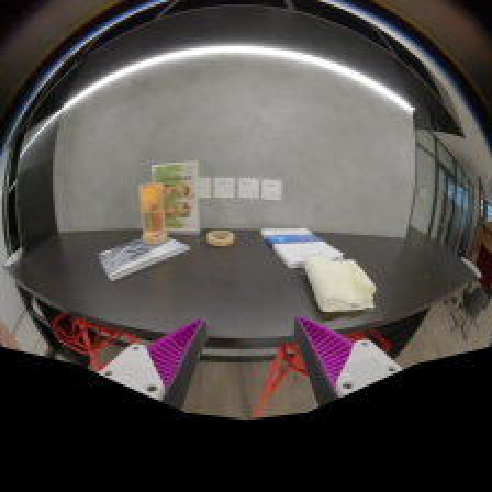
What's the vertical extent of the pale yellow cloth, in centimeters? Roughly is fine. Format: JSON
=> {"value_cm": 5}
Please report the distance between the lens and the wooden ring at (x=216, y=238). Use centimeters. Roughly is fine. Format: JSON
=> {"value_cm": 74}
